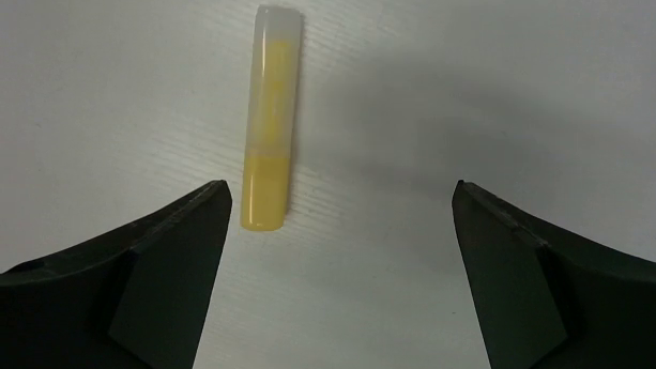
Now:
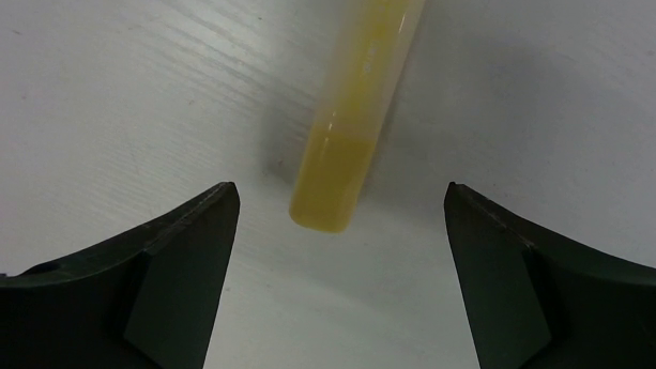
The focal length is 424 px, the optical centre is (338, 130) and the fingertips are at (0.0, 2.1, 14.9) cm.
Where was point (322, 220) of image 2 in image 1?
[263, 221]
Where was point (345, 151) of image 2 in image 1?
[270, 167]
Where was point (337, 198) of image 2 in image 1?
[270, 202]
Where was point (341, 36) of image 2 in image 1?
[253, 94]
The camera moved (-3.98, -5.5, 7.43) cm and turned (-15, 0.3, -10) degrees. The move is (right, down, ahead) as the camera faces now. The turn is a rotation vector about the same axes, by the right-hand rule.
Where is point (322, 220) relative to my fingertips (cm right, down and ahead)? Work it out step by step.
Match in image 1: (263, 221)
Lens distortion: small
With the camera's turn undone = (263, 221) rotated by (15, -0.3, 10) degrees = (257, 95)
Parallax in y = 95 - 220 = -125 px
Pixels from centre = 95 - 130 = -35 px
Depth = (focal length · move down - pixels from centre · move ahead) / parallax = (424 · (-5.5) - (-35) · 7.43) / (-125) = (-2332 - (-260.05)) / (-125) = -2071.95 / (-125) = 16.6 cm
Right of the camera = (x - centre x) · depth / focal length = (322 - 338) · 16.6 / 424 = -0.6 cm
Down from the camera = (y - centre y) · depth / focal length = (220 - 130) · 16.6 / 424 = 3.5 cm
Offset = (right, down, depth) - fingertips = (-0.6, 3.5, 16.6) - (0.0, 2.1, 14.9) = (-0.6, 1.4, 1.7) cm
Would the fingertips close on that exact spot? no
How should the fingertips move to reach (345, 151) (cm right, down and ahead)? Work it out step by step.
Match in image 1: (270, 167)
Lens distortion: small
With the camera's turn undone = (270, 167) rotated by (15, -0.3, 10) degrees = (271, 43)
Parallax in y = 43 - 151 = -108 px
Pixels from centre = 43 - 130 = -87 px
Depth = (focal length · move down - pixels from centre · move ahead) / parallax = (424 · (-5.5) - (-87) · 7.43) / (-108) = (-2332 - (-646.41)) / (-108) = -1685.59 / (-108) = 15.6 cm
Right of the camera = (x - centre x) · depth / focal length = (345 - 338) · 15.6 / 424 = 0.3 cm
Down from the camera = (y - centre y) · depth / focal length = (151 - 130) · 15.6 / 424 = 0.8 cm
Offset = (right, down, depth) - fingertips = (0.3, 0.8, 15.6) - (0.0, 2.1, 14.9) = (0.3, -1.3, 0.7) cm
Would the fingertips close on that exact spot? maybe
